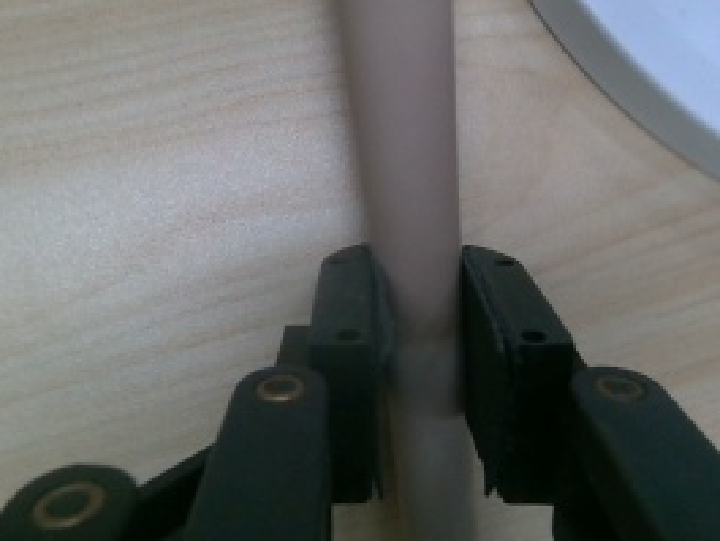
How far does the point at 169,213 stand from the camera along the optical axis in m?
0.114

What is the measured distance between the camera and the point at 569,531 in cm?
7.4

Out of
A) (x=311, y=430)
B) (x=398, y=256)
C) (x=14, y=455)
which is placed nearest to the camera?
(x=311, y=430)

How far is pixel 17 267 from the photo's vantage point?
0.111 metres

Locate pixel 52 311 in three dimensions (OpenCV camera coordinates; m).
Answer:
(-0.058, 0.008, 0.111)

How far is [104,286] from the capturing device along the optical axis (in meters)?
0.112

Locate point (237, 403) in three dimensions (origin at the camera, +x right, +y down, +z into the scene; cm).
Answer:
(-1.4, 1.5, 6.8)

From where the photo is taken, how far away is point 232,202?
115 millimetres

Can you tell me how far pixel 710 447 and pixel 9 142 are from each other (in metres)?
0.123

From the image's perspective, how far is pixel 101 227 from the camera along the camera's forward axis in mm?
112

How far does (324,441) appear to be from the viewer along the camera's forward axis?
6.3 cm

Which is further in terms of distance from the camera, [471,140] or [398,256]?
[471,140]

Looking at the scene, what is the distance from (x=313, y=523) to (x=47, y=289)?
82 millimetres

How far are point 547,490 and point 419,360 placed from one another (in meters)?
0.025

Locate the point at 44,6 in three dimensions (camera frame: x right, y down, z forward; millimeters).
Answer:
(-61, -51, 113)

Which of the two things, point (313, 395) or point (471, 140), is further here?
point (471, 140)

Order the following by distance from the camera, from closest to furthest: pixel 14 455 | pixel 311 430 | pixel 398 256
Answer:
pixel 311 430
pixel 398 256
pixel 14 455

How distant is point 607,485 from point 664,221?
3.08 inches

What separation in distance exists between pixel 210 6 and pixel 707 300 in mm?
117

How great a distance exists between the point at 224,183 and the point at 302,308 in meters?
0.029

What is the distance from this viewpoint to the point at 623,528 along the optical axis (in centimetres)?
5.7

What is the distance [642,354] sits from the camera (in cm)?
12.0
